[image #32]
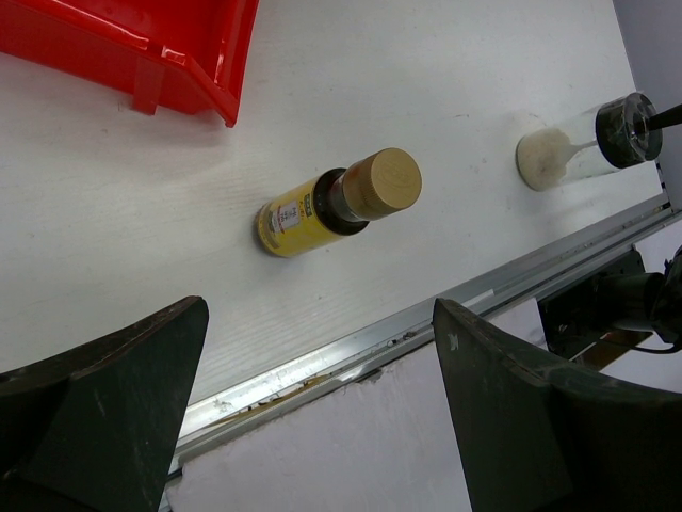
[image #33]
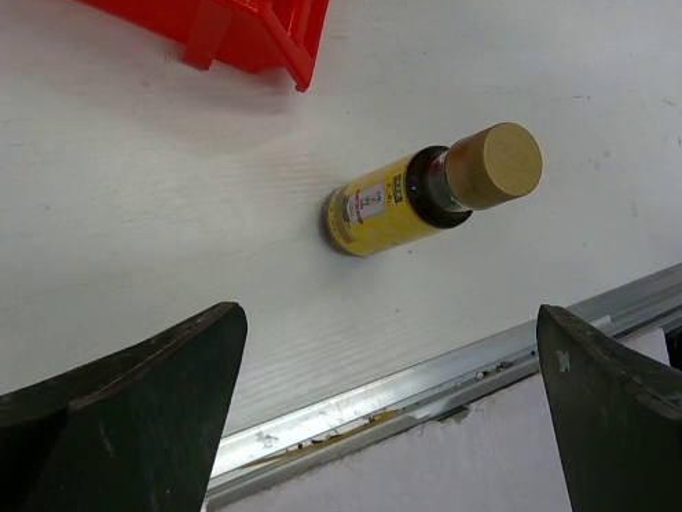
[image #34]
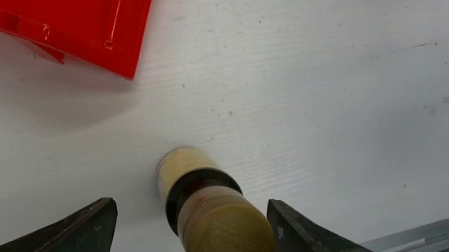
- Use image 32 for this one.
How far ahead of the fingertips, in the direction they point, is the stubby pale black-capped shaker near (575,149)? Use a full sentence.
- Moving straight along its axis, the tool tip reaches the level of the stubby pale black-capped shaker near (575,149) after 247 mm.
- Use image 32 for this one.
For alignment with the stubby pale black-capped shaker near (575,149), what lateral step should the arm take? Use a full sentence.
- In the left-right direction, the stubby pale black-capped shaker near (575,149) is displaced from the claw by 232 mm to the right.
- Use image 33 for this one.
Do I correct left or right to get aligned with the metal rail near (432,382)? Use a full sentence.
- Compared with the jaws, the metal rail near (432,382) is off to the right.
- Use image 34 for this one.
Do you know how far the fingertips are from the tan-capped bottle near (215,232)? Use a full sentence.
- The separation between the fingertips and the tan-capped bottle near (215,232) measures 53 mm.
